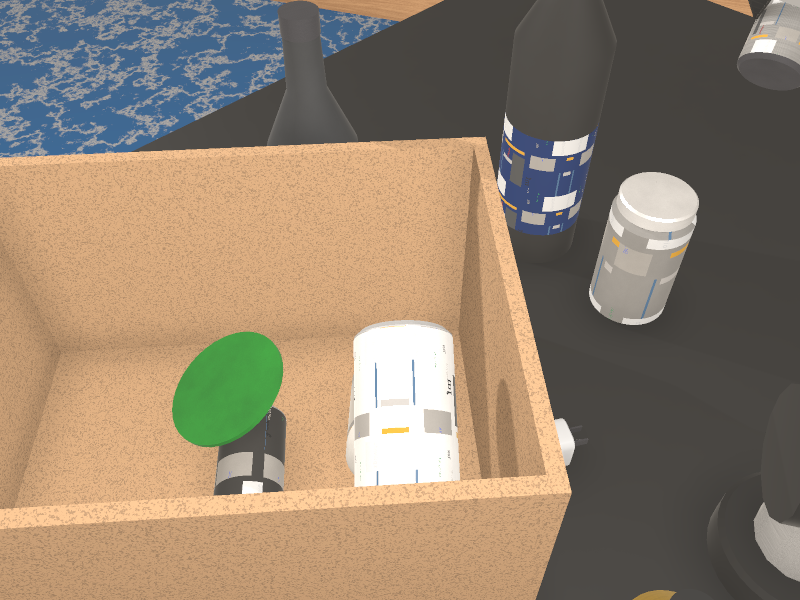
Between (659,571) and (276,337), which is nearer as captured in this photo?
(659,571)

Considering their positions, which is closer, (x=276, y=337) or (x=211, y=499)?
(x=211, y=499)

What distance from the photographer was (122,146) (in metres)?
2.400

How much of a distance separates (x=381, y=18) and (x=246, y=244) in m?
2.567

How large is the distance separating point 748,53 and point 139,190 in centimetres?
64.2

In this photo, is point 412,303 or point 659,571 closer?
point 659,571

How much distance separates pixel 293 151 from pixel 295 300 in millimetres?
163

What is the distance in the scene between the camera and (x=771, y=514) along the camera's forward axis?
0.486 meters

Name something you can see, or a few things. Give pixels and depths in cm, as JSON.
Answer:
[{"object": "coaster", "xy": [227, 389], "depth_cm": 61.5}]

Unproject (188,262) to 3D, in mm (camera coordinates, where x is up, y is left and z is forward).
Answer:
(32, 180, 637)

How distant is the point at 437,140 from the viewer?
572 millimetres

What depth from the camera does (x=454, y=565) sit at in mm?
429

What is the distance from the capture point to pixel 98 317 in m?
0.680

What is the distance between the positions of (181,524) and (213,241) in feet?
0.987

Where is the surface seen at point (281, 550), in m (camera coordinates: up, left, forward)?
(-0.133, 0.063, 0.400)

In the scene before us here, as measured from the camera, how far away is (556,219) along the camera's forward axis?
29.56 inches

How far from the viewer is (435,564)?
42.6cm

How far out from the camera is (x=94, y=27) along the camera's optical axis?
2.923 metres
